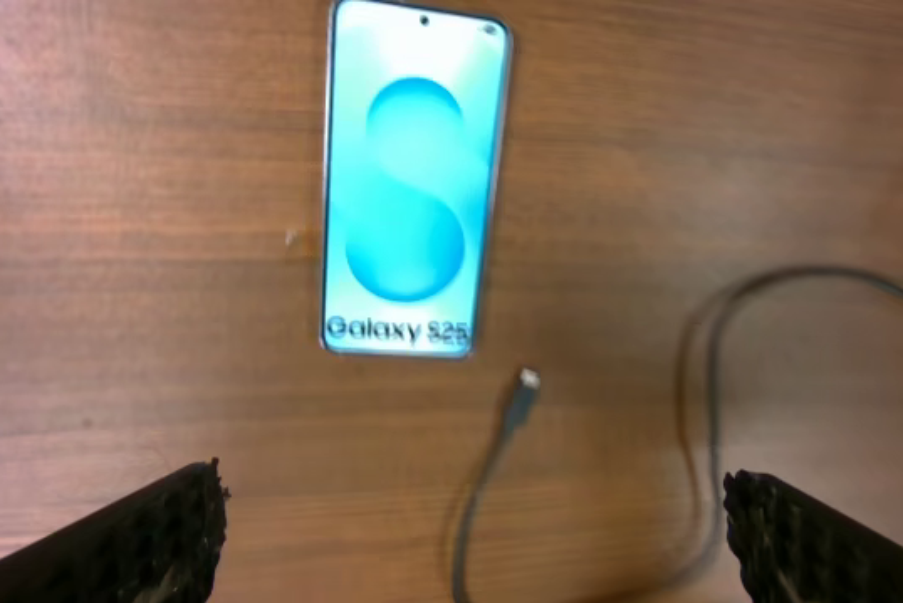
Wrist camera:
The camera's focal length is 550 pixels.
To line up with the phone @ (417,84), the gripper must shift left.
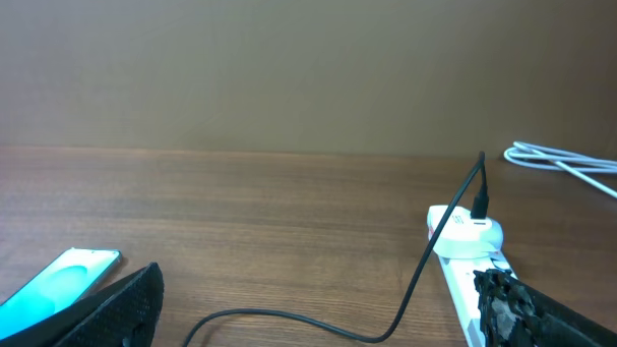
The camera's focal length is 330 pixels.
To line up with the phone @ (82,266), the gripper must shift left.
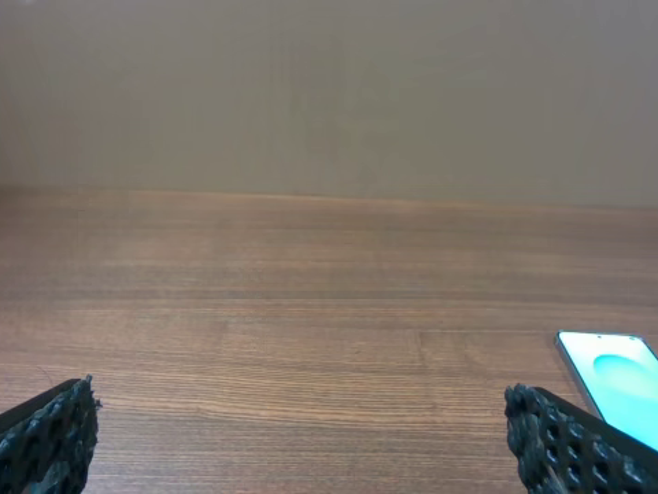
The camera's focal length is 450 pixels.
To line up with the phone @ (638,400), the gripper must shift right.
